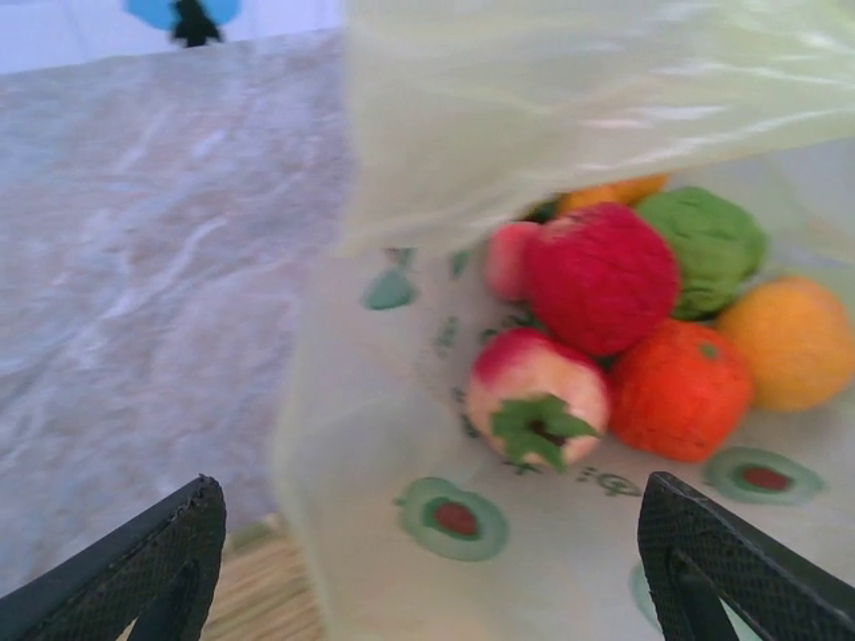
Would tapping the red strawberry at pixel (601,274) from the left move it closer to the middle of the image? no
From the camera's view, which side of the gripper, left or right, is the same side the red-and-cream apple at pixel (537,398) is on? right
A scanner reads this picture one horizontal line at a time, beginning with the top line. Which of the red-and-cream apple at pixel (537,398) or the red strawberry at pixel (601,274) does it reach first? the red strawberry
